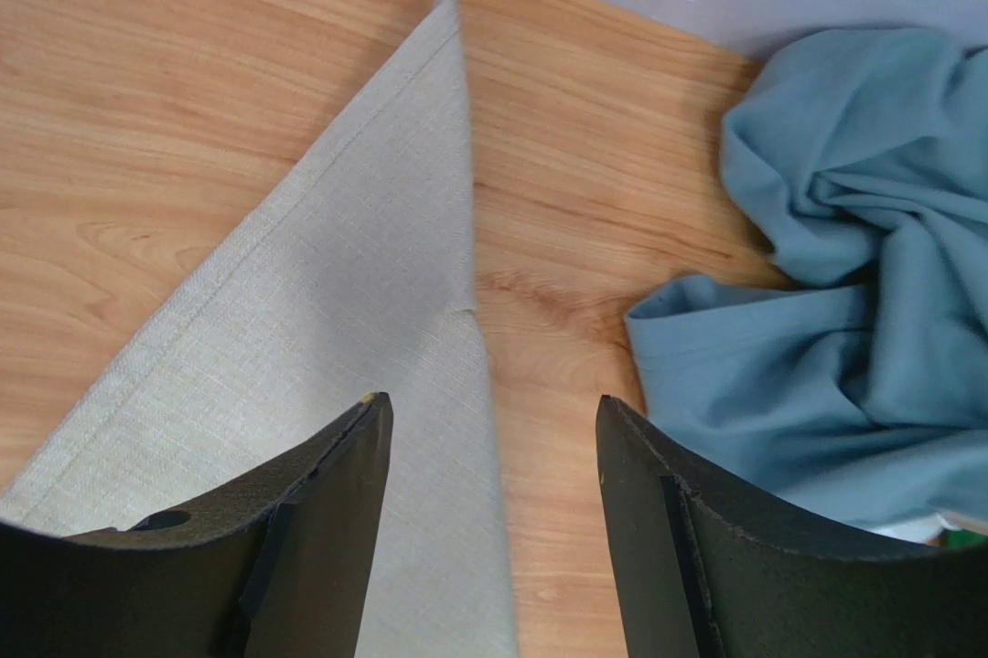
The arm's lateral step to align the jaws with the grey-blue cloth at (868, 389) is 6.4 inches right.
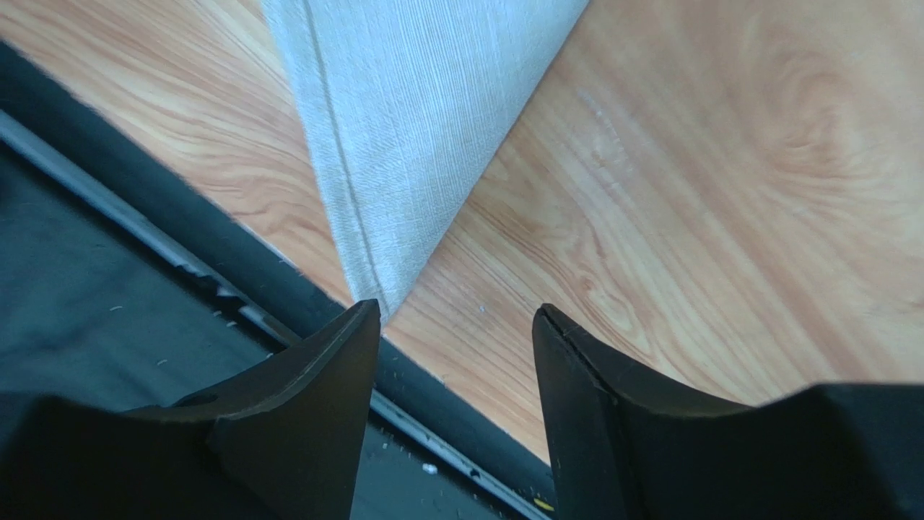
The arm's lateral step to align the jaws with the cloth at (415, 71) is 0.5 inches left.
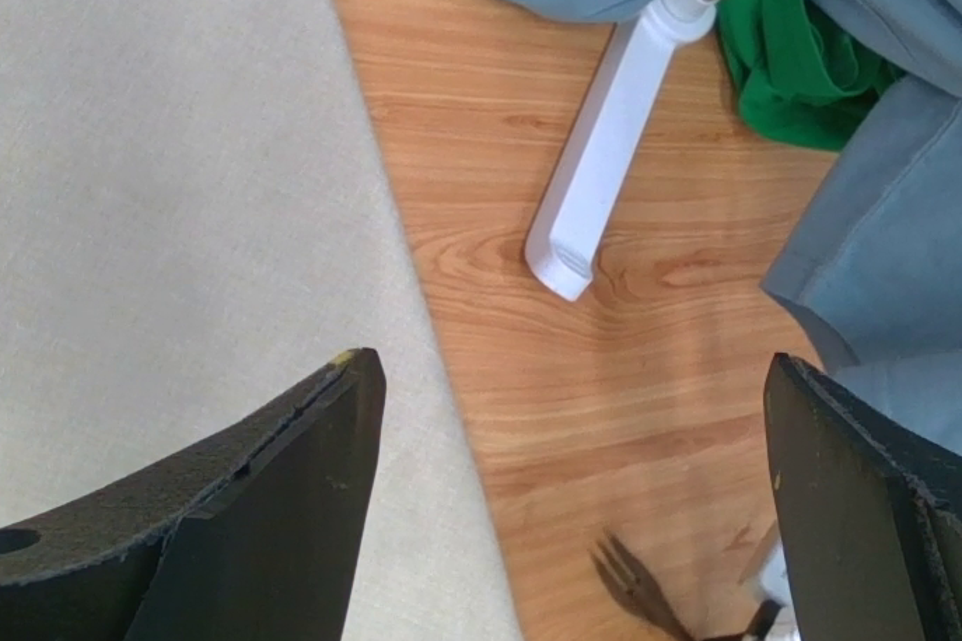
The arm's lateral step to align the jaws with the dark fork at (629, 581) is 1.1 inches right.
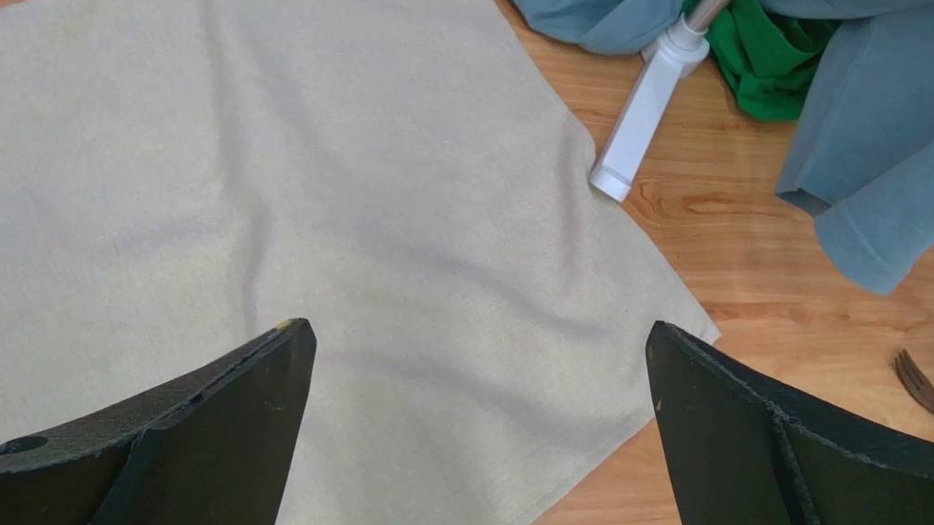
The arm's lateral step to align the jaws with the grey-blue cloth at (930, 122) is 10.5 inches right.
